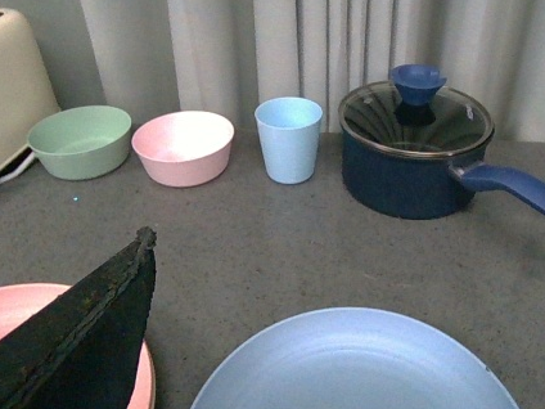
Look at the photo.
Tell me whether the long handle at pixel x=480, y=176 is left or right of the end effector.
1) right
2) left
1
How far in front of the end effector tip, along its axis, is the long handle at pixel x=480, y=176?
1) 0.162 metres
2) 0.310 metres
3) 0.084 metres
2
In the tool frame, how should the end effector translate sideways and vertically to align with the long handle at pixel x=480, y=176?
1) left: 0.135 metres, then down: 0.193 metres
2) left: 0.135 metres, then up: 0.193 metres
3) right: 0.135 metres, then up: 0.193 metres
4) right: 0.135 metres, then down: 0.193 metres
4
